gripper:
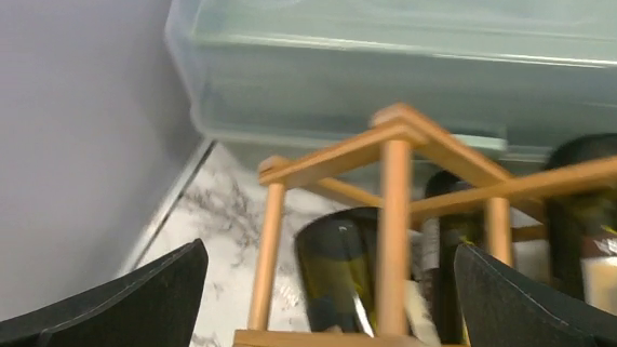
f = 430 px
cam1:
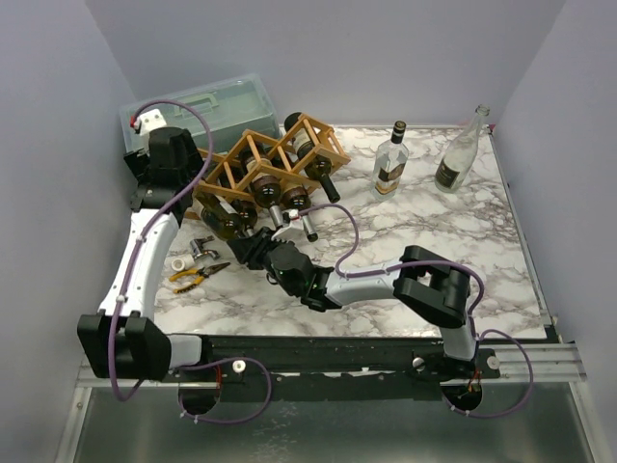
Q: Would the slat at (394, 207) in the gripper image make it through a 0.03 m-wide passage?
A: Yes
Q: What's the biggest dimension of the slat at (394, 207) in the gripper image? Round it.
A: ~0.10 m
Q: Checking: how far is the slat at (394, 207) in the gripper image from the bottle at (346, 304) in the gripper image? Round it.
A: ~0.06 m
